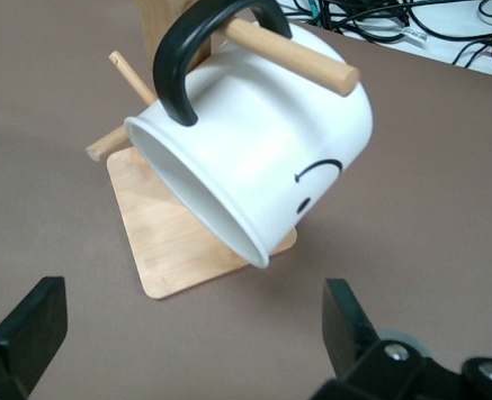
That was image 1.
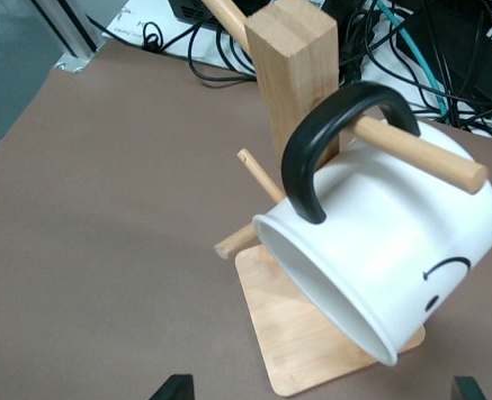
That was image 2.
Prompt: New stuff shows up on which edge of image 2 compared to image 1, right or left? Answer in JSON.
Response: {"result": "left"}

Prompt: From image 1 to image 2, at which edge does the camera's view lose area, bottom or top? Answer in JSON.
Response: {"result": "bottom"}

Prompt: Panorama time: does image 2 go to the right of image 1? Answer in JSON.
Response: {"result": "no"}

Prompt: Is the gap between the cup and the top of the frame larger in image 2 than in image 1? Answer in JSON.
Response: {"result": "yes"}

